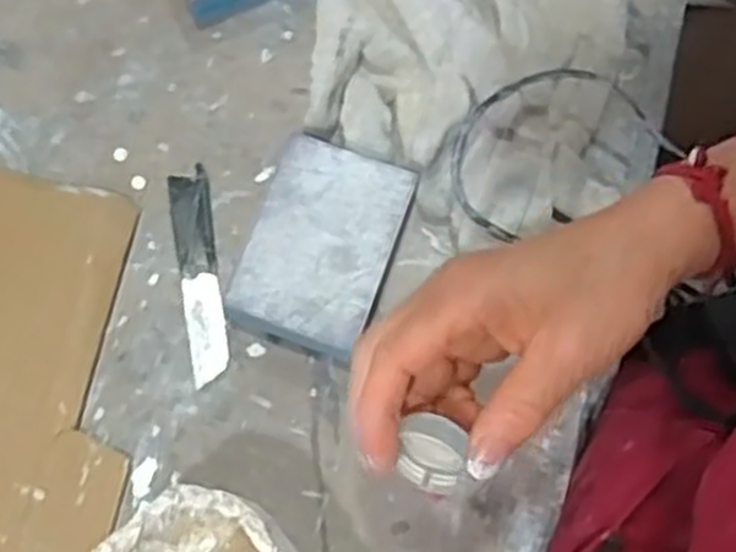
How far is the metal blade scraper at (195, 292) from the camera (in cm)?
48.2
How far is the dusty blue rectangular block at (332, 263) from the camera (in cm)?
47.3
